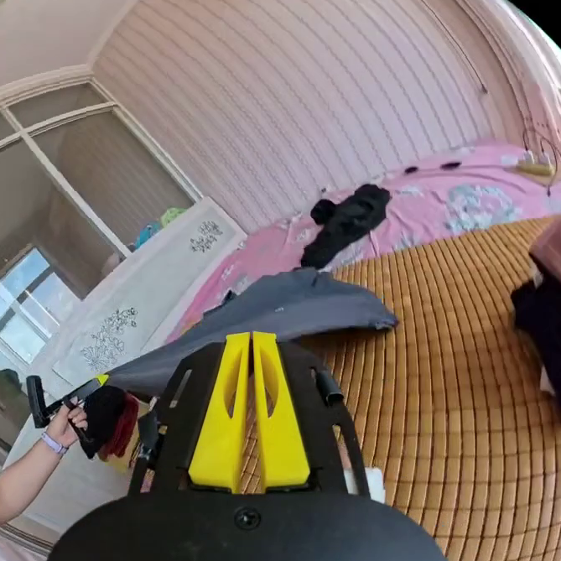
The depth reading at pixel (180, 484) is 4 cm.
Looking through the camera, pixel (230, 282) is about 147 cm away.
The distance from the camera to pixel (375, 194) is 115 cm.
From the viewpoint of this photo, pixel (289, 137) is 161 cm away.
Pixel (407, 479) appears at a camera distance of 25 cm.
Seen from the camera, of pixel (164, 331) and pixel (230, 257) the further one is pixel (230, 257).
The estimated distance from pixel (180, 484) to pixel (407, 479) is 39 cm.
